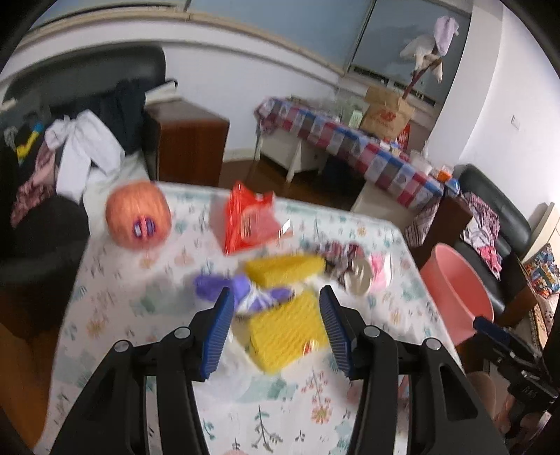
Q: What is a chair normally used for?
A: Sitting on
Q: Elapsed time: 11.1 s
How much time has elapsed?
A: The elapsed time is 11.1 seconds.
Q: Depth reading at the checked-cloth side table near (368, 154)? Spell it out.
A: one thousand twenty-seven millimetres
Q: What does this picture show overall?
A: A robot gripper's dark fingers reach over a floral-patterned table scattered with colourful crumpled items and a round reddish fruit, in a cluttered room.
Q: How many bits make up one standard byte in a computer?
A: Eight bits
